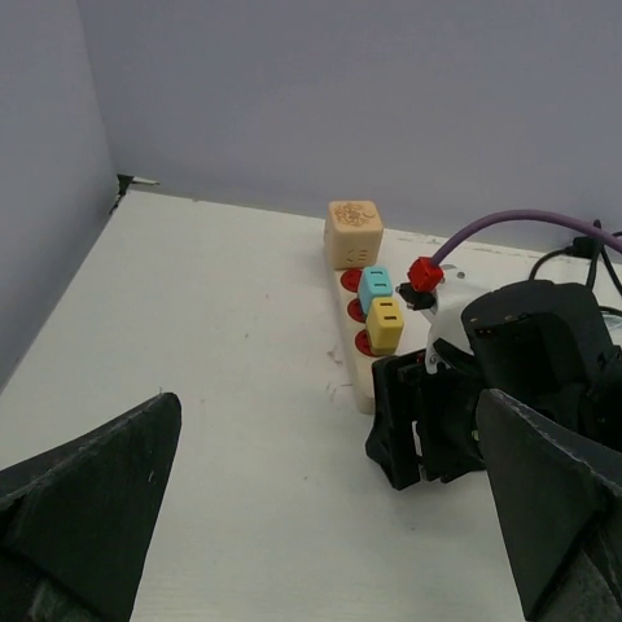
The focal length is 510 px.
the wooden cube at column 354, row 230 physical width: 2.6 inches
